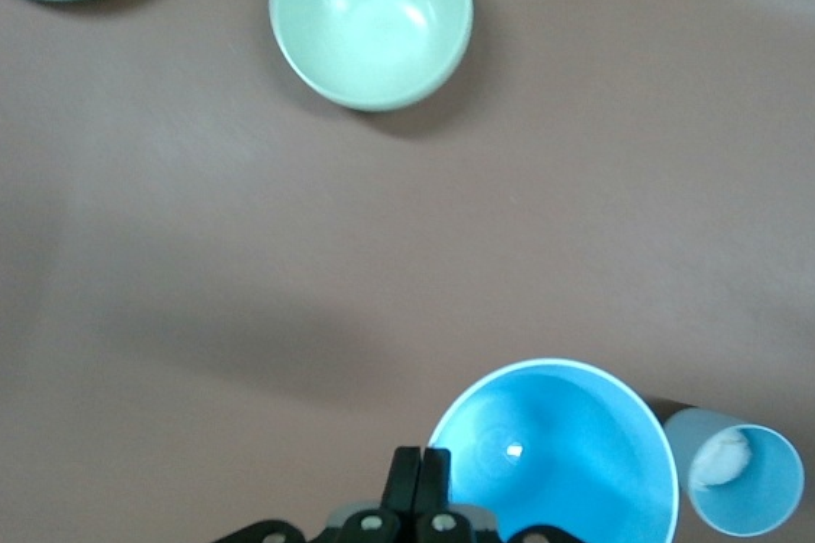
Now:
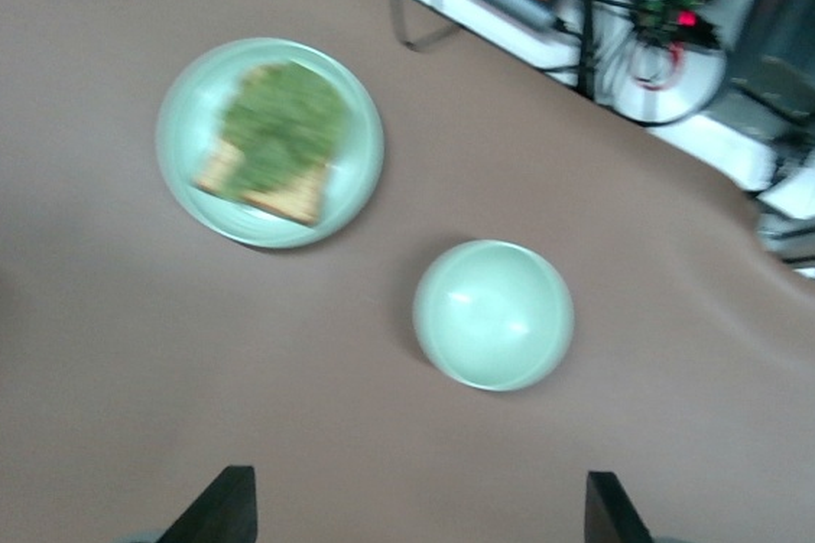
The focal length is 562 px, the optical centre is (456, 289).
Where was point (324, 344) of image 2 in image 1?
[182, 106]
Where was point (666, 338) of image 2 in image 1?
[625, 9]
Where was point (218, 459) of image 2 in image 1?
[93, 270]
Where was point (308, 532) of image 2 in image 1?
[217, 336]
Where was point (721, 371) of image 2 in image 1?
[709, 40]
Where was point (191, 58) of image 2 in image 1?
out of view
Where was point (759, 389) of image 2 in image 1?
[766, 53]
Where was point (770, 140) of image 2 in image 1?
out of view
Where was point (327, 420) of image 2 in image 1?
[208, 200]
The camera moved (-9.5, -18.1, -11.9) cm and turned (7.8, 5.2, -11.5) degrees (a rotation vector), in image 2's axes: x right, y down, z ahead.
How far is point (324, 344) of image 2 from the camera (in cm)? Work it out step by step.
In image 1: (182, 106)
Lens distortion: small
Without the rotation = (182, 106) rotated by (-7.8, -5.2, 11.5) degrees = (165, 125)
Disparity in y = 125 - 344 = -219 px
Pixels from centre = 125 - 289 = -164 px
Depth = (focal length × move down - pixels from centre × move ahead) / disparity = (562 × (-18.1) - (-164) × (-11.9)) / (-219) = (-10172.2 - 1951.6) / (-219) = -12123.8 / (-219) = 55.4 cm
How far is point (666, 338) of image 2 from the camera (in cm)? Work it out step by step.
In image 1: (625, 9)
Lens distortion: small
Without the rotation = (625, 9) rotated by (-7.8, -5.2, 11.5) degrees = (605, 135)
Disparity in y = 135 - 338 = -203 px
Pixels from centre = 135 - 289 = -154 px
Depth = (focal length × move down - pixels from centre × move ahead) / disparity = (562 × (-18.1) - (-154) × (-11.9)) / (-203) = (-10172.2 - 1832.6) / (-203) = -12004.8 / (-203) = 59.1 cm
